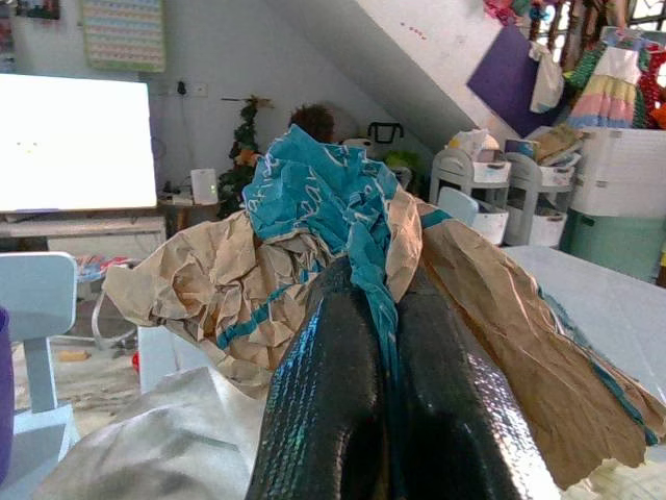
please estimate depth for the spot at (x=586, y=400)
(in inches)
About 3.3 inches.
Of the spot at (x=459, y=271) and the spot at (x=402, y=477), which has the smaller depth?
The spot at (x=402, y=477).
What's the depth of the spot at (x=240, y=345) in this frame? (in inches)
About 4.8 inches.
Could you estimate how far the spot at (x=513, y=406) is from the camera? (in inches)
About 2.3 inches.
